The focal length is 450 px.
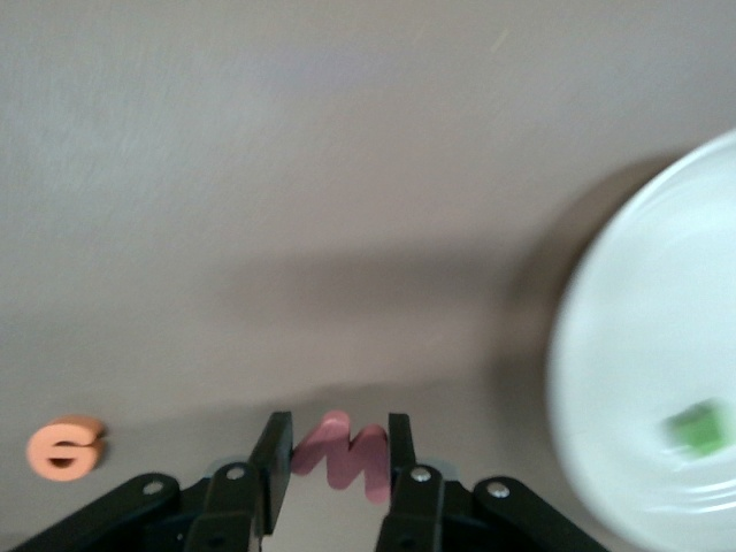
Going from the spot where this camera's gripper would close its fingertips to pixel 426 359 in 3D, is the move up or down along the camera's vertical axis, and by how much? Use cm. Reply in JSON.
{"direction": "up", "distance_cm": 2.3}

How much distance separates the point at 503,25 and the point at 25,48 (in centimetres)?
18.5

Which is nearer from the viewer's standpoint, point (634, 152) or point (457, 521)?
point (457, 521)

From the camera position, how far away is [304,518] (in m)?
0.206

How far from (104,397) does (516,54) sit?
0.742 feet

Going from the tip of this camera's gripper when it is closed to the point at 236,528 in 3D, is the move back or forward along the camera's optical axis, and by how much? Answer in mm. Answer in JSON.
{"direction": "back", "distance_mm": 74}

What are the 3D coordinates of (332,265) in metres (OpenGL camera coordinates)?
(-0.016, 0.005, -0.190)

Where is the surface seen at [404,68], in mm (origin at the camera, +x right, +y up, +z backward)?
(14, 86, -181)

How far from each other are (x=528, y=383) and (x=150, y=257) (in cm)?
17.6

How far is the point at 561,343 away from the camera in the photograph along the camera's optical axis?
0.182 m

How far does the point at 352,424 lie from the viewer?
20.2 centimetres

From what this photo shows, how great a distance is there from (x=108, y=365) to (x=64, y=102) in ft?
0.345

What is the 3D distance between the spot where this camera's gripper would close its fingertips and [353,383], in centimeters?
3.7

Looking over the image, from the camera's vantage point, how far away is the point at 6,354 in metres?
0.180

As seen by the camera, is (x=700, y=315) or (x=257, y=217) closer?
(x=257, y=217)

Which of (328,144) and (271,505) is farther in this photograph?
(328,144)

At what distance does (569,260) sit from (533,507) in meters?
0.127

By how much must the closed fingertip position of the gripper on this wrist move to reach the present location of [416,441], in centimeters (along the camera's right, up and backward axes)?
(3.2, -1.6, -4.3)

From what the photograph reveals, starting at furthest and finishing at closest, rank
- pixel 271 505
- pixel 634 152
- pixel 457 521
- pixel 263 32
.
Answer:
pixel 634 152
pixel 263 32
pixel 271 505
pixel 457 521

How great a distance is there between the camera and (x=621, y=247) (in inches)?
7.57

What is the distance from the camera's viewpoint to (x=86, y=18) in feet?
0.544

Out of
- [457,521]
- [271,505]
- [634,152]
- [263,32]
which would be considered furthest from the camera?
[634,152]

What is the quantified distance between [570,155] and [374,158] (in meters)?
0.087

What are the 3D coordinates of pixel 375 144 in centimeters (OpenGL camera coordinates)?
(0.2, 5.5, -18.4)

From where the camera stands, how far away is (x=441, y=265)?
19.5 centimetres

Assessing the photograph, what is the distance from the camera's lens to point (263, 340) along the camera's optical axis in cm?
19.1

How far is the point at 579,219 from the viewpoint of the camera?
19.8 centimetres
